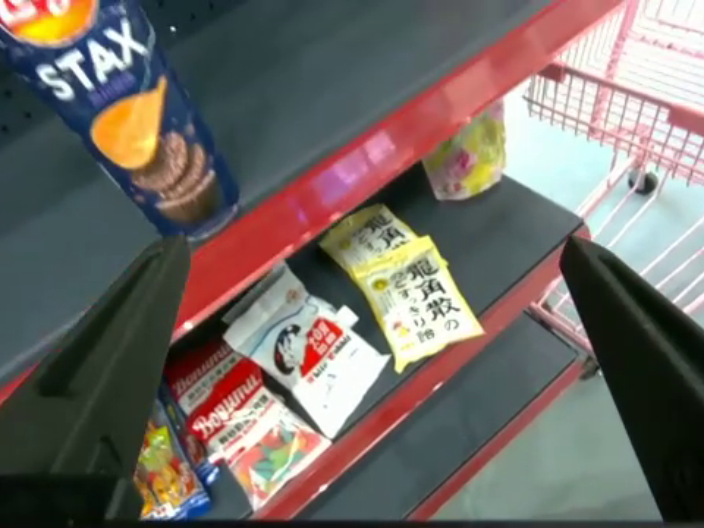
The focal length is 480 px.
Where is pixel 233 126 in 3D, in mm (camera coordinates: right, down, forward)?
(-92, -106, 374)

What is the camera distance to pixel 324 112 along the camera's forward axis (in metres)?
0.357

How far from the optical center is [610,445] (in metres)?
1.032

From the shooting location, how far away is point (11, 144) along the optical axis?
474 millimetres

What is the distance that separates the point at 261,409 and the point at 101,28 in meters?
0.527

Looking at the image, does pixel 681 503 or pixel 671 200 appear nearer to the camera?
pixel 681 503

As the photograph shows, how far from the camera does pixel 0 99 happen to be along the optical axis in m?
0.453

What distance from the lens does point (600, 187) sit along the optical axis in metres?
1.302

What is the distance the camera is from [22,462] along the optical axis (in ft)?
0.210

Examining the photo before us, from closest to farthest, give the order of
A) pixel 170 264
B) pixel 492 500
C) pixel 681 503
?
pixel 681 503 < pixel 170 264 < pixel 492 500

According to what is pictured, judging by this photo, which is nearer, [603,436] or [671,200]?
[603,436]

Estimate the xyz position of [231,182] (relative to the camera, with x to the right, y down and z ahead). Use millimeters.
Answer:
(-77, -51, 304)

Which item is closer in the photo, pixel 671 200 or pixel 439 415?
pixel 439 415

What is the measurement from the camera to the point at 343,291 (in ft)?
2.539

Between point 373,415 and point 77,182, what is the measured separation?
0.455 metres

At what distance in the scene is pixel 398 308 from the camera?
2.324ft

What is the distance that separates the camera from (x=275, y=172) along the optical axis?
12.85 inches

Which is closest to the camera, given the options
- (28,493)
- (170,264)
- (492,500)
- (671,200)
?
(28,493)

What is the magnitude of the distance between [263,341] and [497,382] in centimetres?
57.6

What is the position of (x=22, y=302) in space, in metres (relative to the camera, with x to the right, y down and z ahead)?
(-0.227, 0.027, 0.326)

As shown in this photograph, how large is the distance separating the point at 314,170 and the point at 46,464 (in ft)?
0.918

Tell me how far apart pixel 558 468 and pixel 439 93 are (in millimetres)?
953

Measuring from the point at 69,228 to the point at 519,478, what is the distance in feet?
3.303
